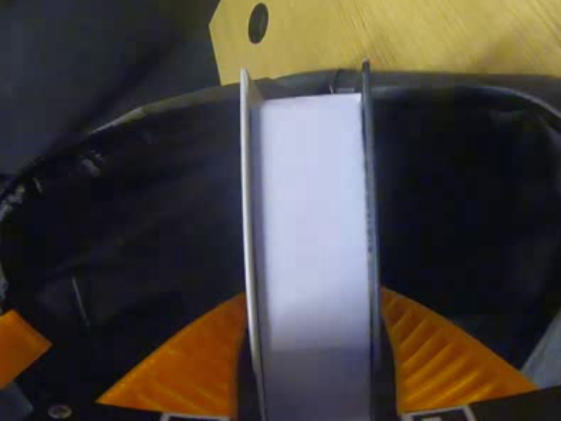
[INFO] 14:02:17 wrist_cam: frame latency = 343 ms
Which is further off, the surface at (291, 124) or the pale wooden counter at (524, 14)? The pale wooden counter at (524, 14) is the farther one.
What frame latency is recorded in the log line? 343 ms
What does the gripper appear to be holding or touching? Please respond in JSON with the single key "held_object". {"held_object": "a long white object with thin raised edges along both sides"}
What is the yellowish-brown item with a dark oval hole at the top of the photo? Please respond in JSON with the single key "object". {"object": "wooden surface"}
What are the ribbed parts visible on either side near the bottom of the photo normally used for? They are normally used for grasping and holding objects.
